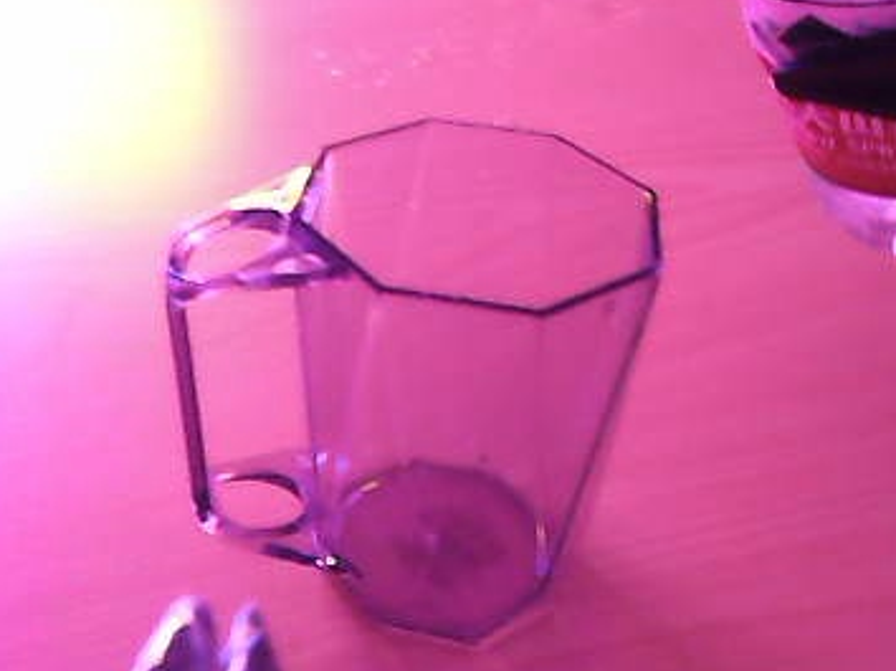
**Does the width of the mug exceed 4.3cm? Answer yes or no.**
Yes

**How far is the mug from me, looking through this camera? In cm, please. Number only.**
29

